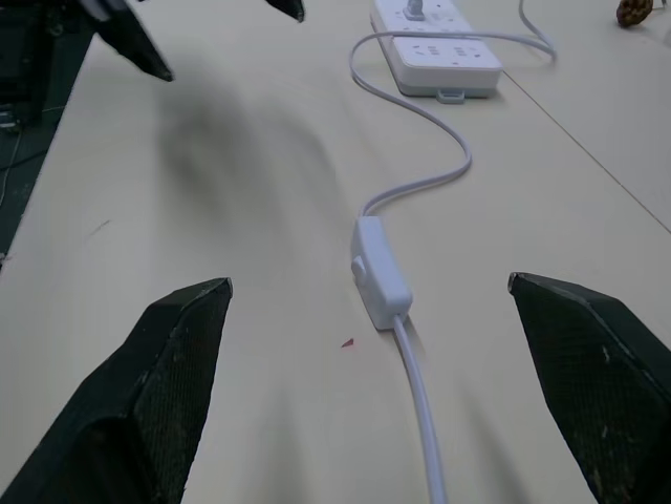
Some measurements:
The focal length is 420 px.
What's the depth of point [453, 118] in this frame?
340 mm.

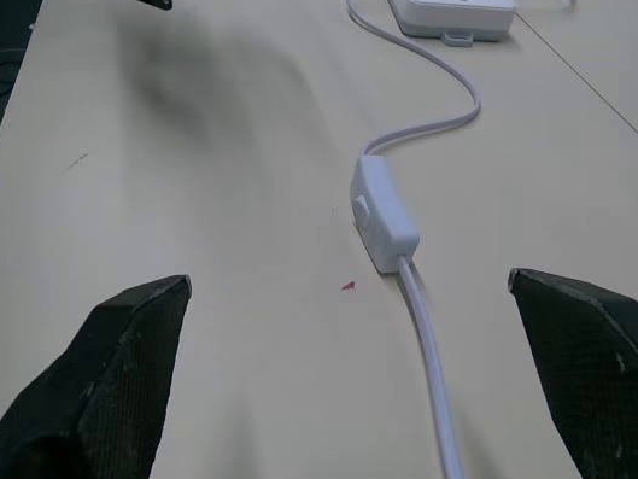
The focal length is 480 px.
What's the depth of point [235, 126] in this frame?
276 mm.

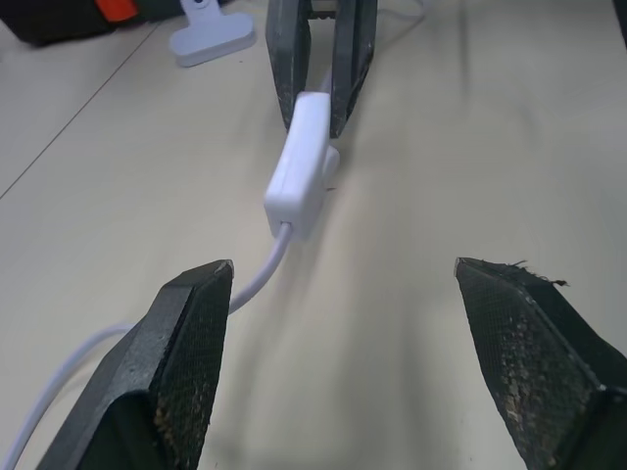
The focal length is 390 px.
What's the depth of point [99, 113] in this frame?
312 mm.

